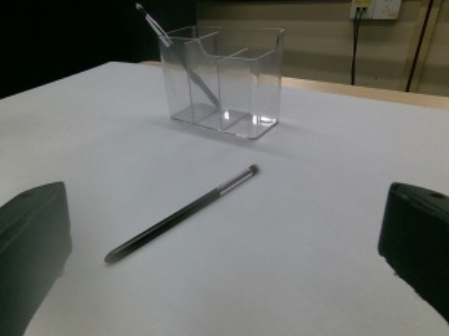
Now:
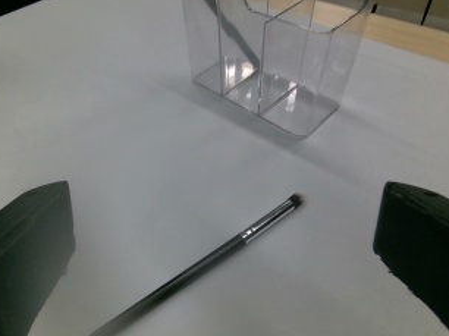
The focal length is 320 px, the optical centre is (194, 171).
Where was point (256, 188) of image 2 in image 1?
[224, 168]
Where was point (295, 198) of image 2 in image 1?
[253, 167]
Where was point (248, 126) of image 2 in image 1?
[216, 138]
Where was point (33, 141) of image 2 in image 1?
[49, 160]
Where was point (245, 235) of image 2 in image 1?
[219, 189]
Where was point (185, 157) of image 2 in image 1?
[170, 158]
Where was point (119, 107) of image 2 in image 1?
[117, 136]
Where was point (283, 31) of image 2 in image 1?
[230, 64]
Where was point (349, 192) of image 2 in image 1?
[290, 164]
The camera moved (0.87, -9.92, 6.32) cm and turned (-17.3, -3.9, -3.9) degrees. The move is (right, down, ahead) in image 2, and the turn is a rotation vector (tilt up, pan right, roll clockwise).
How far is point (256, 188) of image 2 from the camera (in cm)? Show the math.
Match in image 1: (224, 168)
Lens distortion: small
Corrected for the turn = (224, 168) rotated by (17.3, 3.9, 3.9) degrees = (252, 71)
Parallax in y = 71 - 188 = -117 px
Pixels from centre = 71 - 171 = -100 px
Depth = (focal length * move down - pixels from centre * move ahead) / parallax = (320 * (-9.92) - (-100) * 6.32) / (-117) = (-3174.4 - (-632)) / (-117) = -2542.4 / (-117) = 21.7 cm
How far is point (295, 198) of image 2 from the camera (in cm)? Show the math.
Match in image 1: (253, 167)
Lens distortion: small
Corrected for the turn = (253, 167) rotated by (17.3, 3.9, 3.9) degrees = (283, 71)
Parallax in y = 71 - 198 = -127 px
Pixels from centre = 71 - 171 = -100 px
Depth = (focal length * move down - pixels from centre * move ahead) / parallax = (320 * (-9.92) - (-100) * 6.32) / (-127) = (-3174.4 - (-632)) / (-127) = -2542.4 / (-127) = 20.0 cm
